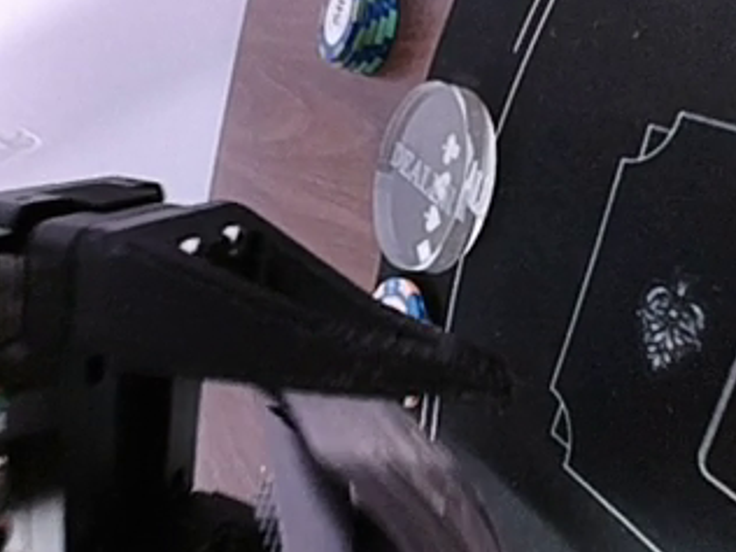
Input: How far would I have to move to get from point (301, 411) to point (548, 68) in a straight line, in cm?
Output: 12.4
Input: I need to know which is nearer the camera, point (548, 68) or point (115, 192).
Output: point (115, 192)
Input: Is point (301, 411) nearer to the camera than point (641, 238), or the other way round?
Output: point (301, 411)
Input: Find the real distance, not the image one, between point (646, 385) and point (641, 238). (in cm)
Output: 3.2
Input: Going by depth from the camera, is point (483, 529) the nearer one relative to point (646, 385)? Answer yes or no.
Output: yes
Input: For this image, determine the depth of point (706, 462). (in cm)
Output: 14.3
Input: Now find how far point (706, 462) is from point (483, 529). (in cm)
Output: 5.7
